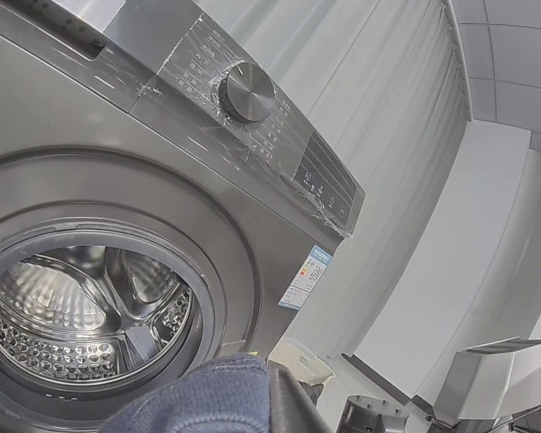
quick q: the surface at (409, 104) under 1000 millimetres from the cam?
(A) No
(B) Yes
A
Identify whichever of the surface at (136, 100) and the surface at (250, 212) lies farther from the camera.
(A) the surface at (250, 212)
(B) the surface at (136, 100)
A
checking depth order, the surface at (368, 336) or the surface at (125, 74) nearer the camera?
(A) the surface at (125, 74)
(B) the surface at (368, 336)
A
I need to know if the surface at (465, 61) is closer than 780 millimetres to the camera.
(A) No
(B) Yes
A
